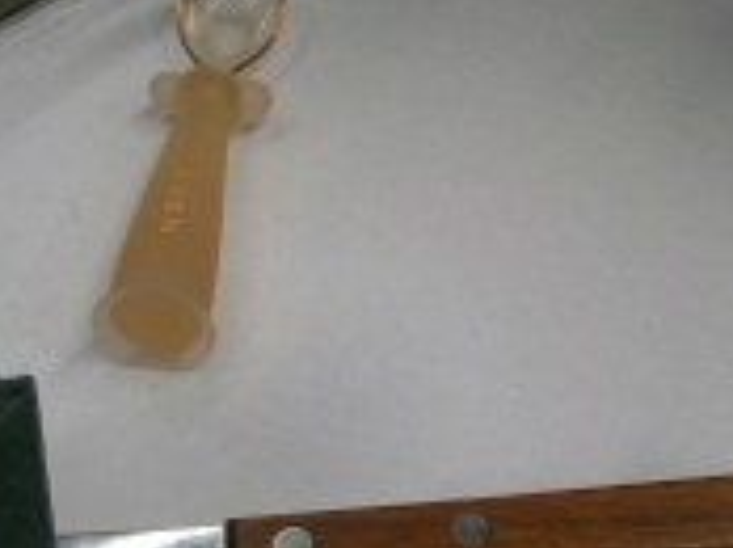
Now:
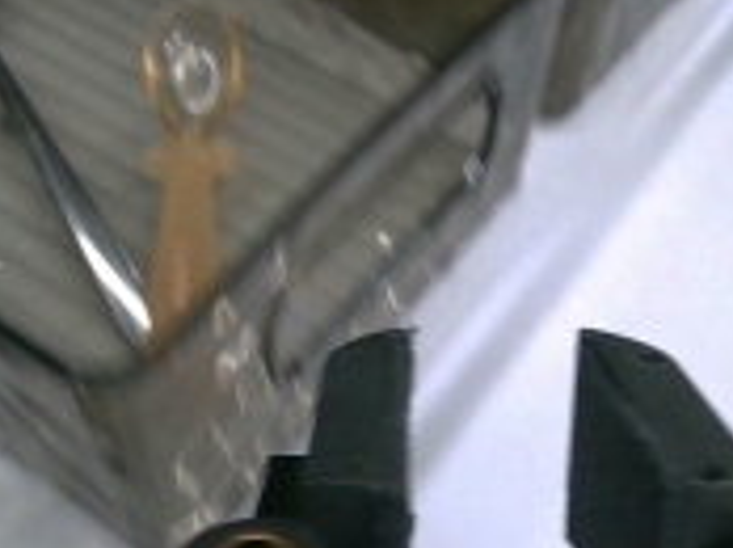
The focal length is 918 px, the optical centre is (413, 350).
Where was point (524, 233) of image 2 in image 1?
out of view
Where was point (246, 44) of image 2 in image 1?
out of view
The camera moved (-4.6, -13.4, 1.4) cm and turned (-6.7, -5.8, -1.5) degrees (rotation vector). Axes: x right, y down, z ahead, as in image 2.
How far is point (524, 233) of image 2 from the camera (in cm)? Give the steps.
Match in image 1: out of view, so can't triangulate
Depth ≈ 25.6 cm
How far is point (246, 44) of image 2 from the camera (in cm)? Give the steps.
Match in image 1: out of view, so can't triangulate
Depth ≈ 29.1 cm
